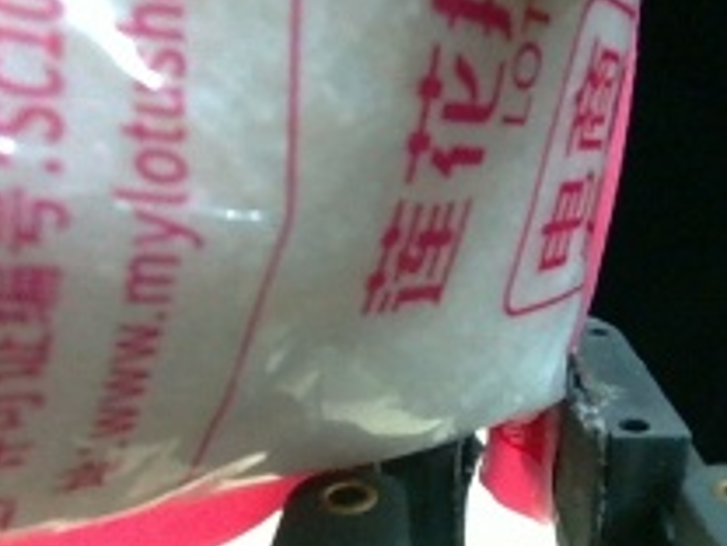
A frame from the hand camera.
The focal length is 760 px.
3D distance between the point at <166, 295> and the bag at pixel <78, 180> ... 0.01 m
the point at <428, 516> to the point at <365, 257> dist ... 0.03 m
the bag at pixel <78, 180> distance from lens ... 0.05 m
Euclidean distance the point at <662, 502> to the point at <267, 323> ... 0.05 m
